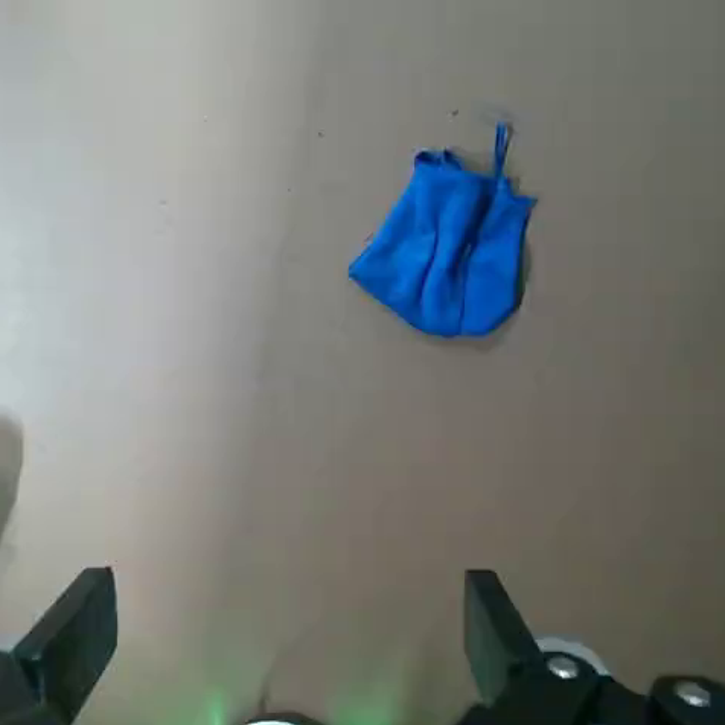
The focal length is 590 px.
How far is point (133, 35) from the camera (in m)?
0.511
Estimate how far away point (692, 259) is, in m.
0.552
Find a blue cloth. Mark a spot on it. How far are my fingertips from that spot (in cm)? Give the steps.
Where the fingertips would meet: at (294, 574), depth ~ 15.6 cm
Blue cloth: at (440, 262), depth ~ 53.9 cm
Forward = object depth - fingertip depth = 53.9 - 15.6 = 38.3 cm
Right of the fingertips ~ 11.3 cm
Down from the fingertips ~ -15.1 cm
Total distance = sqrt(forward**2 + right**2 + down**2) = sqrt(38.3**2 + 11.3**2 + (-15.1)**2) = 42.7 cm
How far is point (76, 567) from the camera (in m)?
0.630
